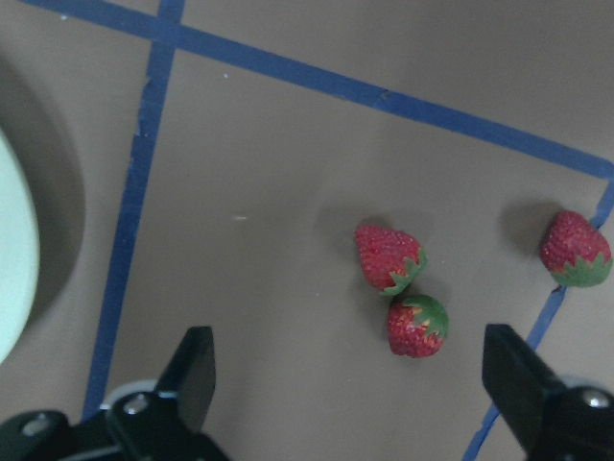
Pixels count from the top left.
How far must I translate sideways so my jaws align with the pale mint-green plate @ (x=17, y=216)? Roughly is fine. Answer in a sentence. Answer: Lining my fingers up with the pale mint-green plate takes a sideways move of 136 mm left.
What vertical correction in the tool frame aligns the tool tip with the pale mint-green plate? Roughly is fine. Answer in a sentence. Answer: According to the wrist camera, the pale mint-green plate sits relative to the claw's center line at 37 mm up.
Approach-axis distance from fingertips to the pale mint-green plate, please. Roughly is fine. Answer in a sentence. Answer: To be level with the pale mint-green plate, the gripper must still advance 32 mm.
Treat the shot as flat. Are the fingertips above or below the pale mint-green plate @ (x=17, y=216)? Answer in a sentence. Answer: The fingertips appear below the pale mint-green plate @ (x=17, y=216) in the shot.
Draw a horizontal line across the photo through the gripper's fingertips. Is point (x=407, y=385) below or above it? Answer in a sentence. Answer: Point (x=407, y=385) appears below the gripper's fingertips in the photo.
